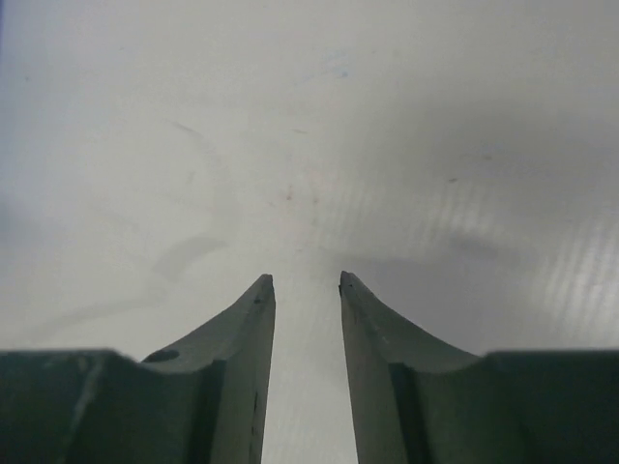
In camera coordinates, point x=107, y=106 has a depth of 28.5 centimetres.
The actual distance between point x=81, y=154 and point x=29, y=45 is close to 12.8 centimetres.
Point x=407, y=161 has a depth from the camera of 17.8 centimetres.
